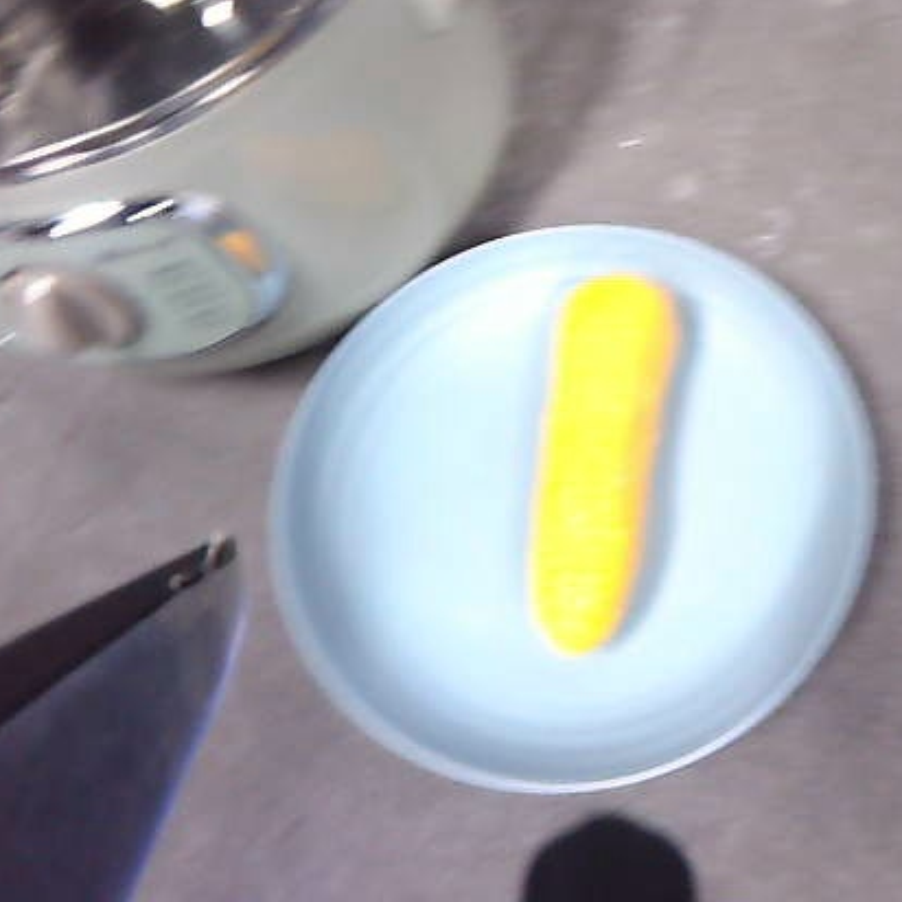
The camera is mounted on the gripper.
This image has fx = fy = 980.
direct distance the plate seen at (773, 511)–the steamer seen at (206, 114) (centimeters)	21.5
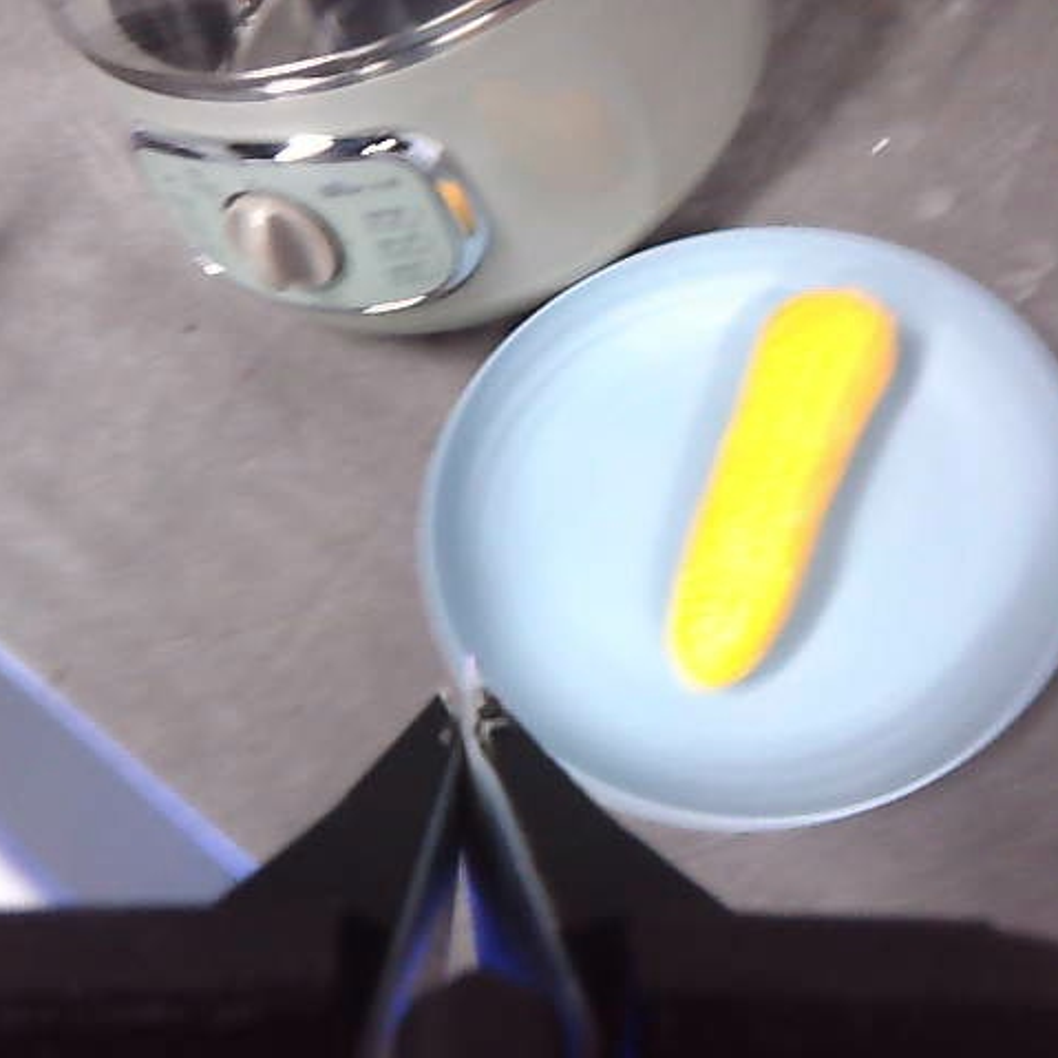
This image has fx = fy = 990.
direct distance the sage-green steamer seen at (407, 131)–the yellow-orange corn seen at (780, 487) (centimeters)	15.0
